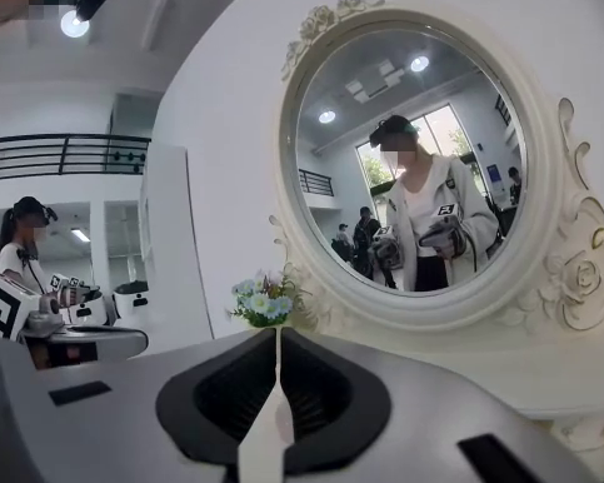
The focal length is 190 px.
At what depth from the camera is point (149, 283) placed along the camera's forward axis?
1.36 m

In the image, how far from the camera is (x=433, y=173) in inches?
10.74

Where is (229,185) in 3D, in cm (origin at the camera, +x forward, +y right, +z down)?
(63.9, -26.0, -20.3)

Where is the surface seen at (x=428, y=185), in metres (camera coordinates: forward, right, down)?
(0.281, 0.209, -0.090)

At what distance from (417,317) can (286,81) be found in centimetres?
56.8

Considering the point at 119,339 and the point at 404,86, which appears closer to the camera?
the point at 119,339

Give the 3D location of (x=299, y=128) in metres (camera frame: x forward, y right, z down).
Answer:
(0.422, -0.002, -0.276)

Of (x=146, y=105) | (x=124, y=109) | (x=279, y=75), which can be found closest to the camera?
(x=279, y=75)

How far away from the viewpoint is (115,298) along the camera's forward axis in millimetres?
1465

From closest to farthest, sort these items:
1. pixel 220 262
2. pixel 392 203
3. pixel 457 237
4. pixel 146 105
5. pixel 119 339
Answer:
pixel 119 339 < pixel 457 237 < pixel 392 203 < pixel 220 262 < pixel 146 105

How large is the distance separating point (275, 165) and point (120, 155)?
12.577 feet

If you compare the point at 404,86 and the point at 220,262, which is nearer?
the point at 404,86

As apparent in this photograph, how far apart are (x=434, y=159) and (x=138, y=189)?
11.793 ft

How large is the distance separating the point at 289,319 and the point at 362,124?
42.8 centimetres

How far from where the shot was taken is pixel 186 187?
1.01 meters

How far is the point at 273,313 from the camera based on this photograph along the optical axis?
31.7 centimetres

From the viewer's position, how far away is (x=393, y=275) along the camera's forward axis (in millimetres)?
327

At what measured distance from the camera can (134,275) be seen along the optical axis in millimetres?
2580

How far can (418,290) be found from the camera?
0.30m

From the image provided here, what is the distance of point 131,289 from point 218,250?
177.2cm

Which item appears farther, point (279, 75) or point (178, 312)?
point (178, 312)

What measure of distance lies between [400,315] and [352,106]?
0.41 metres

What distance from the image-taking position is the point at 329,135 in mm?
381
